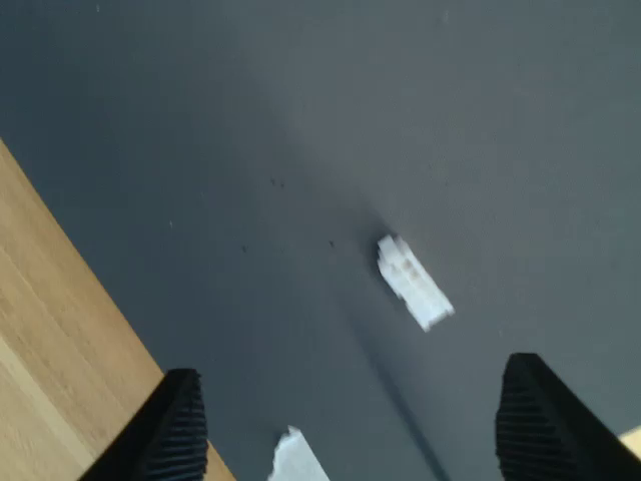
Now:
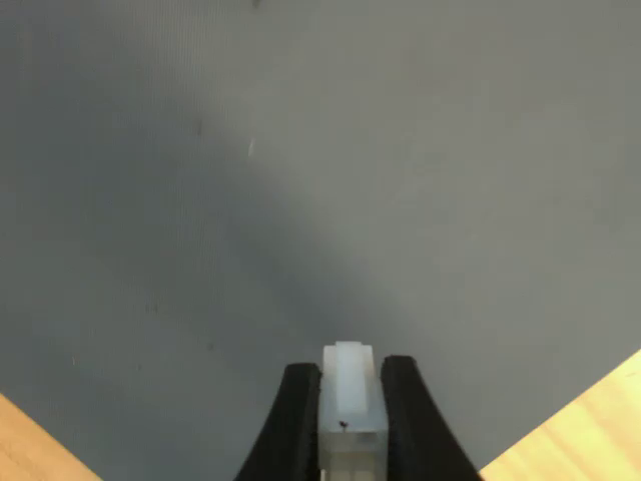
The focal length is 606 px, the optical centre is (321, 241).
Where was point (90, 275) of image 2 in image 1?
[223, 133]
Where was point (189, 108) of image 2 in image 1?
out of view
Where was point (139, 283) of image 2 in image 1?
[275, 156]
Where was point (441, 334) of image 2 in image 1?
[584, 290]
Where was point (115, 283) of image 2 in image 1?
[248, 149]
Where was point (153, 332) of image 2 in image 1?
[274, 217]
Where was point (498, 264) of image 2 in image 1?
out of view
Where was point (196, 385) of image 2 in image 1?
[303, 290]
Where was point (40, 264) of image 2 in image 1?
[170, 105]
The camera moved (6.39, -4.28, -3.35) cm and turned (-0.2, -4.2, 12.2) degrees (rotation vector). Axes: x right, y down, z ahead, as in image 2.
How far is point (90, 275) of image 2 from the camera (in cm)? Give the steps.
Match in image 1: (223, 133)
Lens distortion: small
Without the rotation = (223, 133) rotated by (0.2, 4.2, -12.2) degrees = (247, 150)
Shift in x = 247 - 90 = 157 px
Pixels from centre = 247 - 321 = -74 px
Depth = (focal length * move right - pixels from centre * move ahead) / shift = (606 * 6.39 - (-74) * (-3.35)) / 157 = (3872.34 - 247.9) / 157 = 3624.44 / 157 = 23.1 cm
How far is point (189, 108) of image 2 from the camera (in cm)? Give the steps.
Match in image 1: out of view, so can't triangulate
Estimated depth: about 21.8 cm
